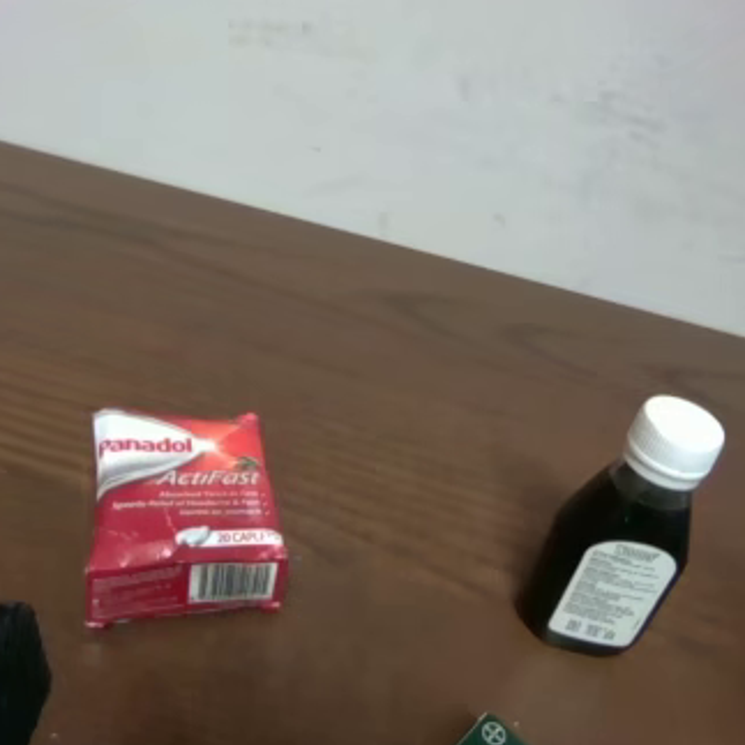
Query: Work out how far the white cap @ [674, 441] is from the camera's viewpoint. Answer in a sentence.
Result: The white cap @ [674, 441] appears at a camera distance of 10.0 inches.
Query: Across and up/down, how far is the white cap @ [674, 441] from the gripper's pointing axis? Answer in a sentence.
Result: In the gripper's own frame, pointing the fingers straight at the white cap @ [674, 441] calls for a shift of 3.9 inches right and 2.4 inches down.
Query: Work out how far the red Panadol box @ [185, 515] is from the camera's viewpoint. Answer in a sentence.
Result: The red Panadol box @ [185, 515] appears at a camera distance of 10.8 inches.
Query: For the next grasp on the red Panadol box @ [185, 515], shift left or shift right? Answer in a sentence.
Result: Relative to the gripper, the red Panadol box @ [185, 515] is on the left.
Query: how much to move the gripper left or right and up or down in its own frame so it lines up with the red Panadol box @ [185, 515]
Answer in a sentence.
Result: The alignment correction needed for the red Panadol box @ [185, 515] in the gripper frame is 2.8 inches left and 3.8 inches down.
